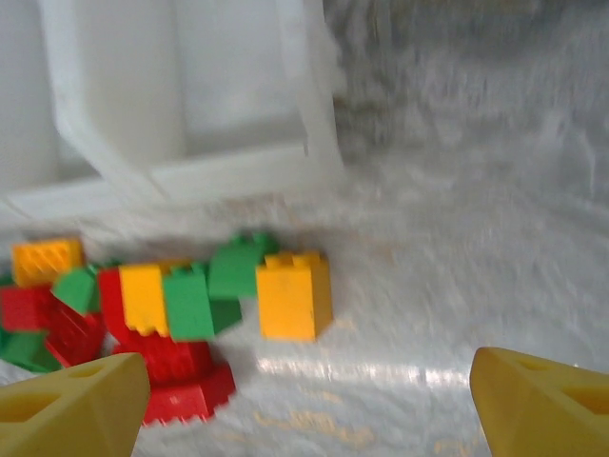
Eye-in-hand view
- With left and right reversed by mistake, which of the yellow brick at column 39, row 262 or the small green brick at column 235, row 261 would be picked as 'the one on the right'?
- the yellow brick
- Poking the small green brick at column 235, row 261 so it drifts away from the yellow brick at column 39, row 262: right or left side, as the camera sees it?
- left
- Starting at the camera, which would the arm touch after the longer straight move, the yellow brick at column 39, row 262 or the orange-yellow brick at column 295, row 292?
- the yellow brick
